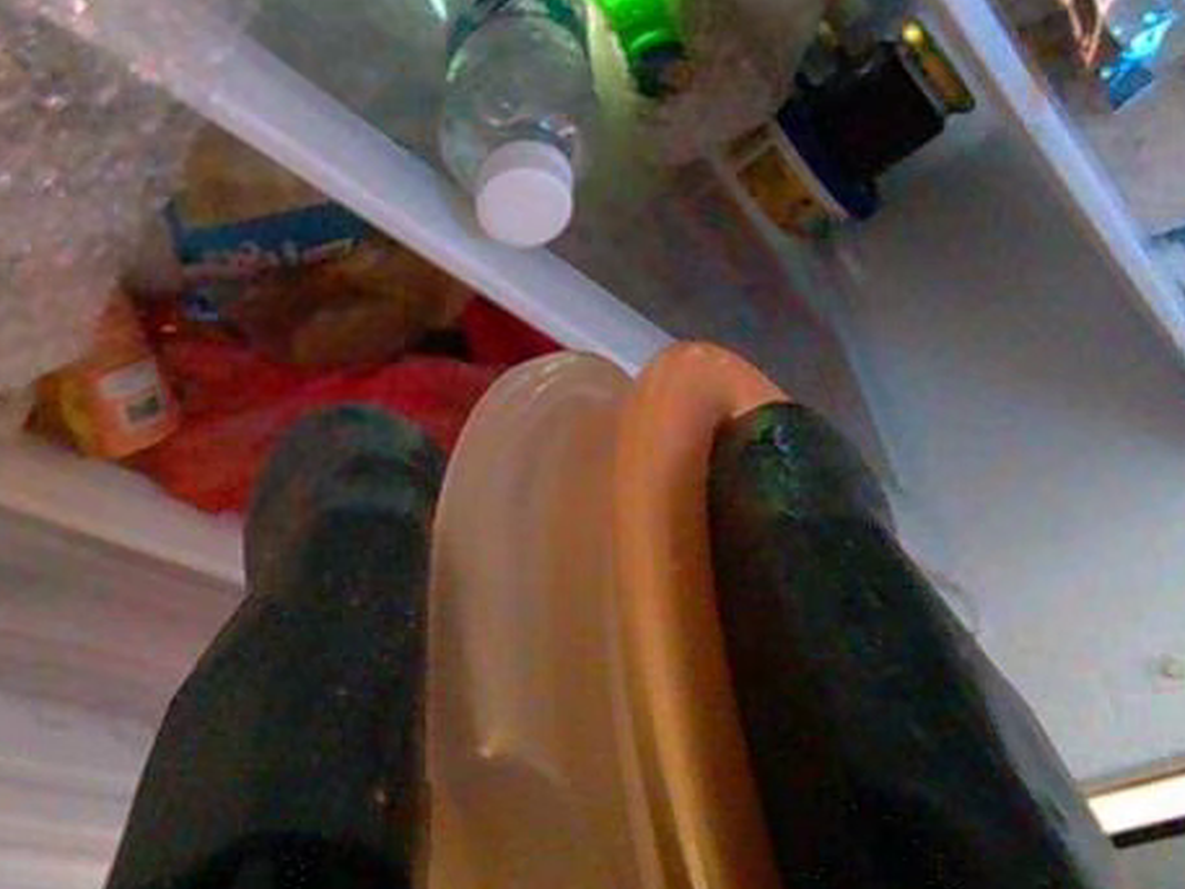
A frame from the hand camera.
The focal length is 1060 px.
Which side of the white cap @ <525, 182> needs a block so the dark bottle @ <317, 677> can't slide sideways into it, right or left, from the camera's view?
left
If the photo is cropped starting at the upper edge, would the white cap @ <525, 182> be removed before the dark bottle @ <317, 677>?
yes
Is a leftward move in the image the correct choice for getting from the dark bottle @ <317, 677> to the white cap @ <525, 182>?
no
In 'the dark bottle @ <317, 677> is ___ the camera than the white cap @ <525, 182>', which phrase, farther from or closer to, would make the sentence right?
closer to
